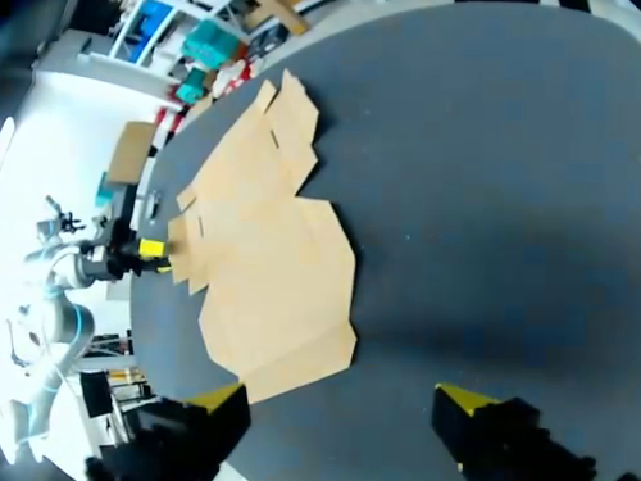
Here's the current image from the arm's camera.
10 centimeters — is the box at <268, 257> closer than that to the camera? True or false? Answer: false
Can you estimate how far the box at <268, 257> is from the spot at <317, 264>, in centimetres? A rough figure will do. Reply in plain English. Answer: 7 centimeters
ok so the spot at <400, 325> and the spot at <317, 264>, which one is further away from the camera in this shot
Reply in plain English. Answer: Looks like the spot at <317, 264>.
